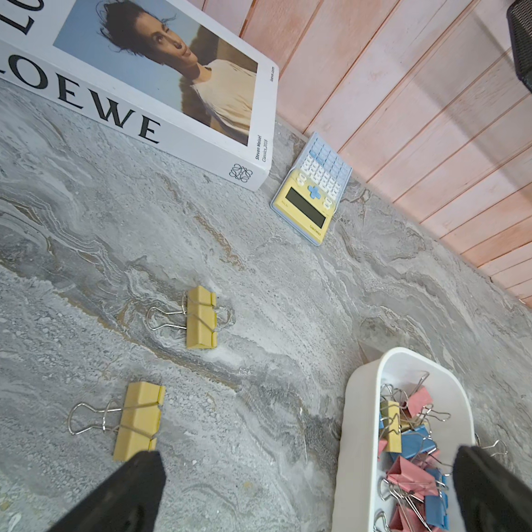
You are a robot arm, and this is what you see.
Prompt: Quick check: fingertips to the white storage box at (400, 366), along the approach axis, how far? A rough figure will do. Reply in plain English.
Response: The approach depth from the fingertips to the white storage box at (400, 366) is about 22 centimetres.

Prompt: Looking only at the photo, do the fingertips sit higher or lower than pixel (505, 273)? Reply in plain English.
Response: In the photo, the fingertips appear lower than pixel (505, 273).

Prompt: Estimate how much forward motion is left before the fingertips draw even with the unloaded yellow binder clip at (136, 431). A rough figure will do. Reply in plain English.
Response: The approach-axis offset between the TCP and the unloaded yellow binder clip at (136, 431) is 9 centimetres.

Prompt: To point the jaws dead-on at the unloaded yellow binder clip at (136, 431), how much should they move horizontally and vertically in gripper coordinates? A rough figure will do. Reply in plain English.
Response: To line the gripper up with the unloaded yellow binder clip at (136, 431) in its own frame, it should move 12 centimetres left and 10 centimetres down.

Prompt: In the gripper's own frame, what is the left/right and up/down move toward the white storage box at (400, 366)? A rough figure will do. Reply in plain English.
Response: To center the white storage box at (400, 366) on the tool axis, the gripper moves 11 centimetres right and 16 centimetres down.

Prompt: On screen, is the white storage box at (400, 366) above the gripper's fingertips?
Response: Yes.

